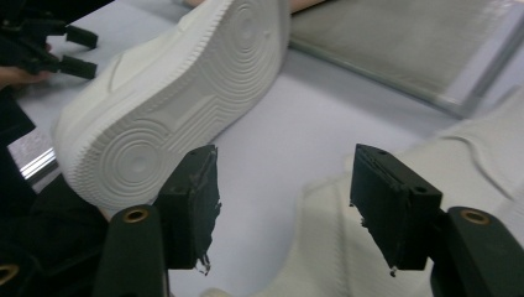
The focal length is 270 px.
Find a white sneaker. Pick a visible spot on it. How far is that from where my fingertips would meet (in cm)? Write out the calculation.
Where the fingertips would meet: pixel (282, 163), depth: about 11.2 cm
White sneaker: pixel (176, 89), depth: about 20.6 cm
Ahead = object depth - fingertip depth = 20.6 - 11.2 = 9.4 cm
Right of the fingertips: about -7.4 cm
Down from the fingertips: about -5.1 cm
Total distance = sqrt(ahead^2 + right^2 + down^2) = sqrt(9.4^2 + (-7.4)^2 + (-5.1)^2) = 13.0 cm
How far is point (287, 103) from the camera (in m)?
0.294
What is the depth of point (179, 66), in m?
0.205
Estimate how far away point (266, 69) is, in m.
0.292
